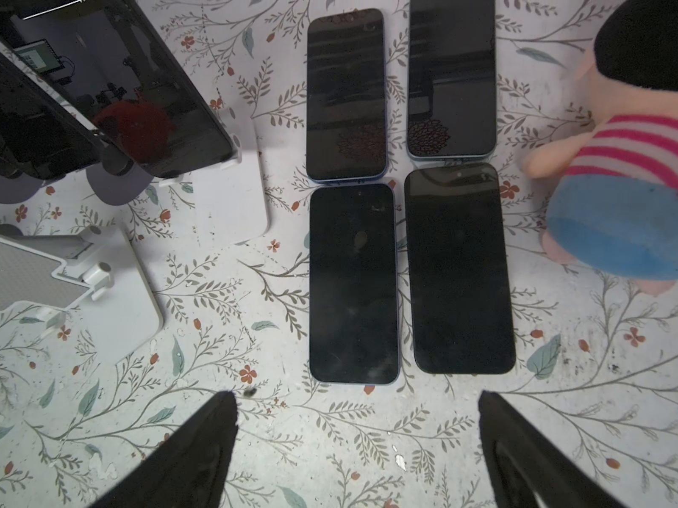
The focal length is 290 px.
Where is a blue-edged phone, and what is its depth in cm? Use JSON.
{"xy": [345, 37], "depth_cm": 25.8}
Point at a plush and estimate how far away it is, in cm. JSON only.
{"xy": [659, 196], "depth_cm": 14.3}
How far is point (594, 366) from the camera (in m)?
0.199
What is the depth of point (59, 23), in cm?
14.0
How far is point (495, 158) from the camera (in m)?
0.230
